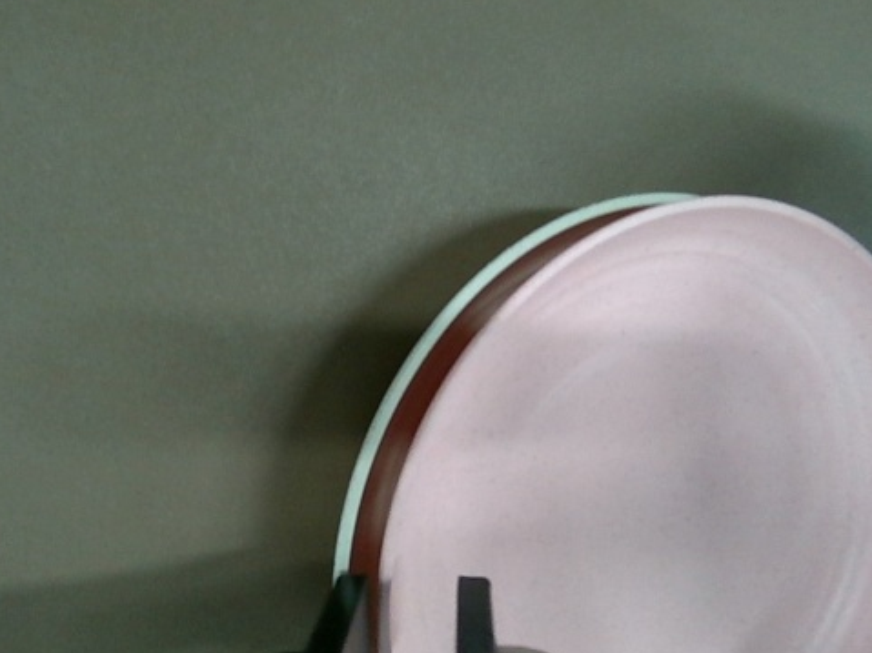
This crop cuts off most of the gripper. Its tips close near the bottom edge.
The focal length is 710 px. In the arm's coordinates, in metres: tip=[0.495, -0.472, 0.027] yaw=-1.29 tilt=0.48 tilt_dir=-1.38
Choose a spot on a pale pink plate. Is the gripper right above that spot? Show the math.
Pale pink plate: pixel (687, 484)
Spot straight below the gripper: (394, 629)
Error right in the picture ≈ 0.097 m
Error up in the picture ≈ 0.022 m
Picture right, in the arm's axes = (cos(yaw), sin(yaw)) = (cos(-1.29), sin(-1.29)) = (0.277, -0.961)
Picture up, in the arm's axes = (-sin(yaw), cos(yaw)) = (0.961, 0.277)
Move = error right * picture right + error up * picture up = 0.097 * (0.277, -0.961) + 0.022 * (0.961, 0.277) = (0.048, -0.087) m
Goal = tip + move = (0.495, -0.472) + (0.048, -0.087) = (0.543, -0.559) m
Distance to move = sqrt(0.048^2 + (-0.087)^2) = 0.099 m
Lined up (within 0.02 m)? 0.099 >= 0.02, so no
